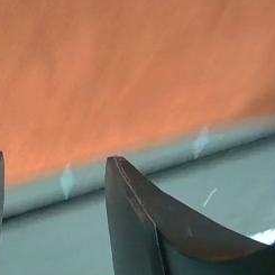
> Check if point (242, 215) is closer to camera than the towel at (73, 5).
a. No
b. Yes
a
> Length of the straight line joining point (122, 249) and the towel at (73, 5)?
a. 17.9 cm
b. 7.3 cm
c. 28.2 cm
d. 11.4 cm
a
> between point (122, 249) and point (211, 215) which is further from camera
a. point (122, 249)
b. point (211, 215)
b
